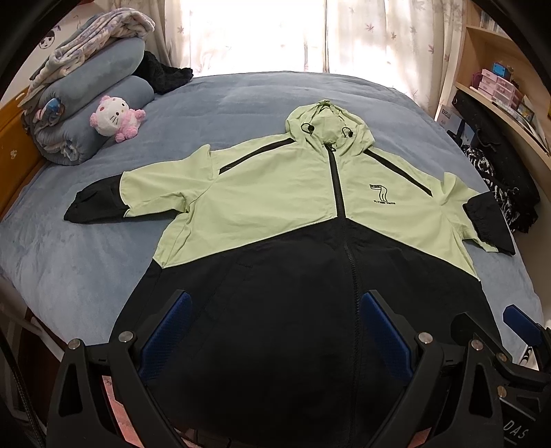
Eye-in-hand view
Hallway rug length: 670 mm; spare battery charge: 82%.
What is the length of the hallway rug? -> The hallway rug is 670 mm long.
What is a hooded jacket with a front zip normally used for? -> It is worn over other clothes to keep the wearer warm and sheltered from wind or rain.
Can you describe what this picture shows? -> A two-tone garment in pale green and black is spread out on a bed with a grey-blue cover, with bedding piled at the left, curtains behind, wooden shelving at the right, and black and blue gripper parts in the foreground.
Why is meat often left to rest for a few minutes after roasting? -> Resting helps the meat hold on to its juices when it is carved.
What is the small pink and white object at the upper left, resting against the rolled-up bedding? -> It is a small plush toy with a white head and a pink body.
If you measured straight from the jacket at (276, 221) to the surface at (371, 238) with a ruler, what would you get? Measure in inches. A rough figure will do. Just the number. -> 6
